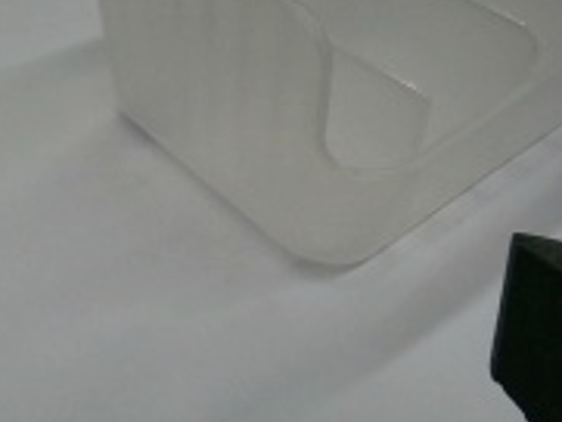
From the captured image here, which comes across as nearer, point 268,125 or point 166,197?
point 268,125

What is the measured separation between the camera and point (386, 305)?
22.3 centimetres

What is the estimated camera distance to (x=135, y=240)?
22.8 centimetres

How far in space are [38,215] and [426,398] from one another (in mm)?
141

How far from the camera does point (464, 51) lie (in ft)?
0.82

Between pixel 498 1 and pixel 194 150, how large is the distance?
0.13 meters

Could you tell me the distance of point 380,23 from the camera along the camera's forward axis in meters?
0.27

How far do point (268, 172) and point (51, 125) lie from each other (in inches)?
4.29

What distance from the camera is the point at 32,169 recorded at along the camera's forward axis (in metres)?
0.25

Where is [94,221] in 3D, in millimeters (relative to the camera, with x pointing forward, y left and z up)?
(232, 66, -4)

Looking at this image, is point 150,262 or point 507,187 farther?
point 507,187

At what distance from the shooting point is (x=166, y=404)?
0.612 ft

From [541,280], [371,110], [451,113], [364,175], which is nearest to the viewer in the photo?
[541,280]

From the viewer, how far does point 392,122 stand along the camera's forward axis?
20.9 centimetres

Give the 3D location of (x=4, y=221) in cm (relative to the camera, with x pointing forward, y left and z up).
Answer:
(22.7, 9.8, -0.4)

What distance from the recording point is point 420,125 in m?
0.20

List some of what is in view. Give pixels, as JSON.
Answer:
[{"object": "ribbed container", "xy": [377, 44]}]

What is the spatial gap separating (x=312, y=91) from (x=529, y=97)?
90 millimetres
